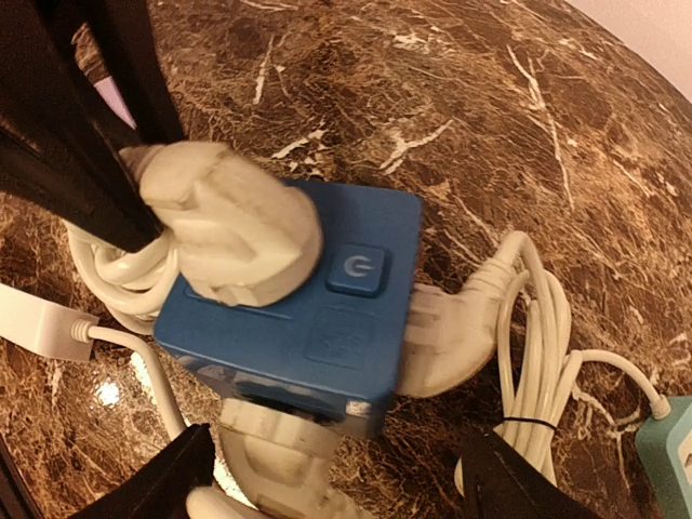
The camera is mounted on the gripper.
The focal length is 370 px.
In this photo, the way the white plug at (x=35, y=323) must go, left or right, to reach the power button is right.
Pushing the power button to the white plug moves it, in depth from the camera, farther
